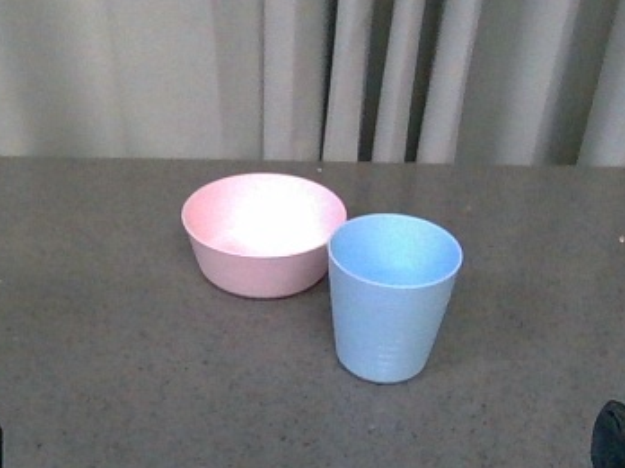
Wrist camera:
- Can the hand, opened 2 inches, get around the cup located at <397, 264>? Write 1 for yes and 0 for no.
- 0
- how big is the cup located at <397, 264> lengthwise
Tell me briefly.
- Estimated 4.0 inches.
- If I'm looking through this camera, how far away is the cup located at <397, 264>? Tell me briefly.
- Its depth is about 17.8 inches.
